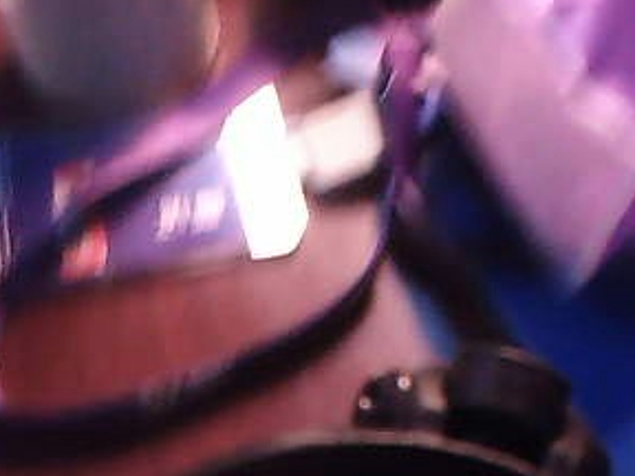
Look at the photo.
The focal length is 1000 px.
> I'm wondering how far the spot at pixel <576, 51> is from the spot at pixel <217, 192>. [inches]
The spot at pixel <217, 192> and the spot at pixel <576, 51> are 5.1 in apart.
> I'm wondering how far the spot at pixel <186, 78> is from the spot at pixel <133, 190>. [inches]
The spot at pixel <133, 190> and the spot at pixel <186, 78> are 1.8 in apart.
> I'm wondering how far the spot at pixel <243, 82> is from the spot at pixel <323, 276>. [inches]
The spot at pixel <323, 276> and the spot at pixel <243, 82> are 3.0 in apart.
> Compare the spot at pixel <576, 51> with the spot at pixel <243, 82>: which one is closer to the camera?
When the spot at pixel <576, 51> and the spot at pixel <243, 82> are compared by distance to the camera, the closer is the spot at pixel <576, 51>.
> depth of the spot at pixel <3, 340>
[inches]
From the lens, the spot at pixel <3, 340> is about 11.9 in away.
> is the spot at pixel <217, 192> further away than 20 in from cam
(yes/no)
no
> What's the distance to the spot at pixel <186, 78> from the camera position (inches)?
Seen from the camera, the spot at pixel <186, 78> lies at a depth of 13.6 in.
